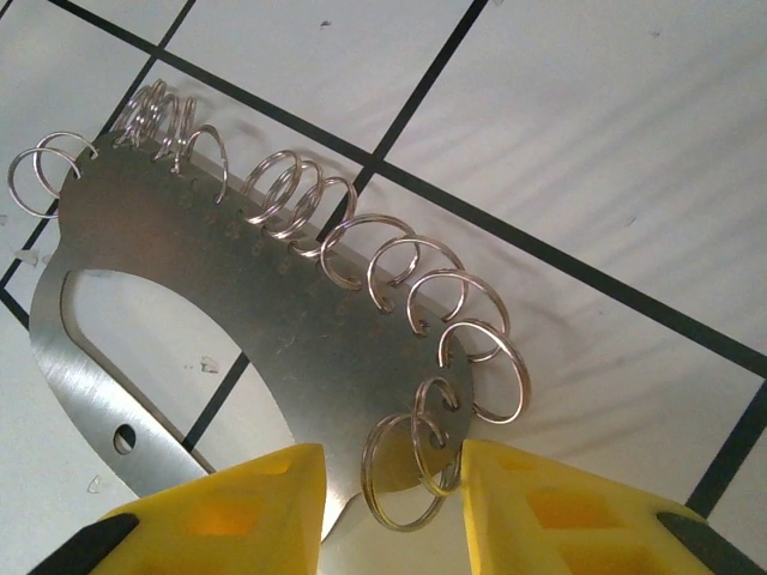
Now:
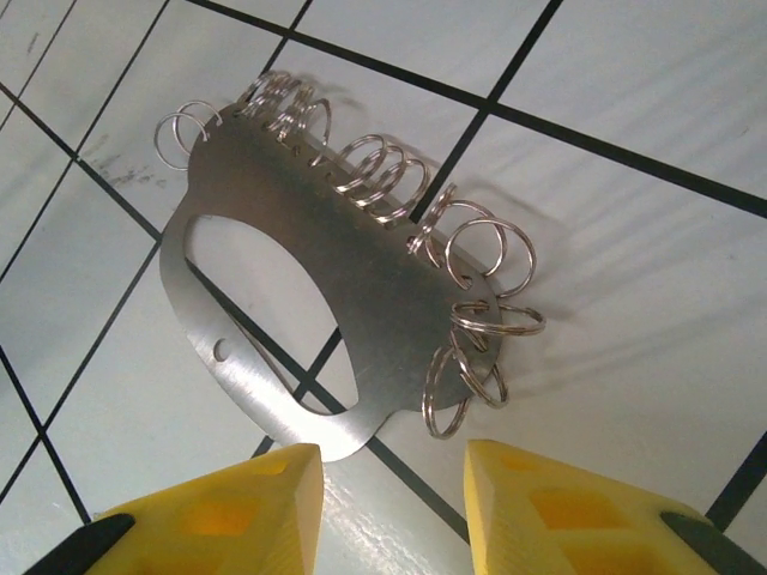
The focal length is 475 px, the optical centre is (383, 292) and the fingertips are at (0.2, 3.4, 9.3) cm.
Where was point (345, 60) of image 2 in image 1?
[221, 92]
